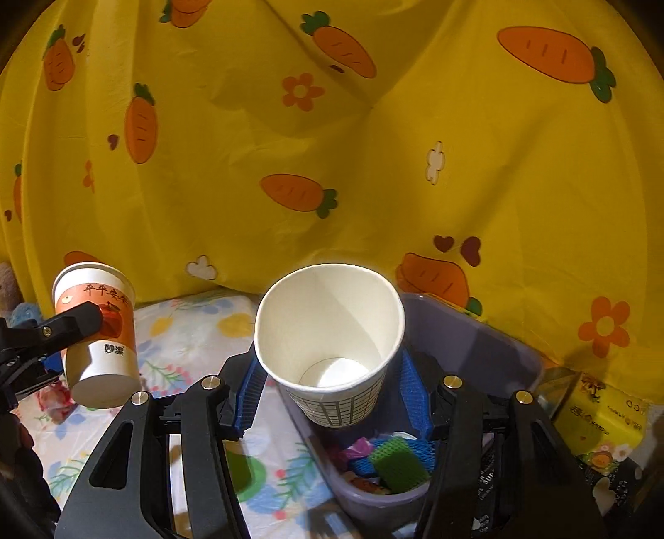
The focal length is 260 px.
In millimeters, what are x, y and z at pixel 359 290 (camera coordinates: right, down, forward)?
(15, 9, 127)

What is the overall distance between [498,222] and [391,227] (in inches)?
9.47

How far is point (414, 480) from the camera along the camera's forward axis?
0.840 ft

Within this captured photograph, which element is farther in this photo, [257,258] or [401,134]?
[257,258]

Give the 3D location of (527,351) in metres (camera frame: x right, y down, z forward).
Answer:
(0.210, 0.085, 0.203)

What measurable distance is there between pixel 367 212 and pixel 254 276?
0.943ft

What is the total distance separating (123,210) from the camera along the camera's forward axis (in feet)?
1.20

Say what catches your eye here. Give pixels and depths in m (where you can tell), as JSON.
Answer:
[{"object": "grey plastic bin", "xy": [489, 353], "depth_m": 0.249}, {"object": "yellow tissue pack", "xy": [602, 423]}]

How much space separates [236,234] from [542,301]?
22.25 inches

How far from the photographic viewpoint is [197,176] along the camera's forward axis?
0.45 m

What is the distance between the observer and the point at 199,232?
457 millimetres

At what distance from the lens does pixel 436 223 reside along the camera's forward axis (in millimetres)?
388

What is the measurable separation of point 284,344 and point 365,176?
48.3 centimetres

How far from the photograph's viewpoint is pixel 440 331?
317mm

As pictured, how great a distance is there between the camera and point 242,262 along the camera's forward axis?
52.3cm

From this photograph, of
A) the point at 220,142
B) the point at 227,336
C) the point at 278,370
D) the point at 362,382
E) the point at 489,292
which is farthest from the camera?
the point at 220,142

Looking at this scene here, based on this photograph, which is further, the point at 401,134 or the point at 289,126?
the point at 289,126

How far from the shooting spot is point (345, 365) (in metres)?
0.15
